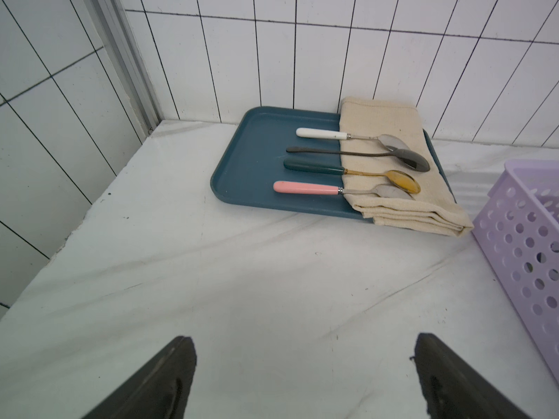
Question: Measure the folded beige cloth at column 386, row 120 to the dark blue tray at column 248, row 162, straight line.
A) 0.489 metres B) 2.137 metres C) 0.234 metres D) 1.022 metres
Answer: C

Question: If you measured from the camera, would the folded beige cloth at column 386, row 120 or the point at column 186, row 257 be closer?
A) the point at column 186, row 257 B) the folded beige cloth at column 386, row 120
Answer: A

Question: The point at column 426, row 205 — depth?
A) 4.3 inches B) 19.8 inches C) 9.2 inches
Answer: C

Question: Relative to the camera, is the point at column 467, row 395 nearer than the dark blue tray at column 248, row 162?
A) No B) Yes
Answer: B

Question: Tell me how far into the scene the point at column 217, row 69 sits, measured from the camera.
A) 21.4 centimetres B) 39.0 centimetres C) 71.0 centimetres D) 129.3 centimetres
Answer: B

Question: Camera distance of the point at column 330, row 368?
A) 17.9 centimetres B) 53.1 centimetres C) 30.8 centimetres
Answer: A

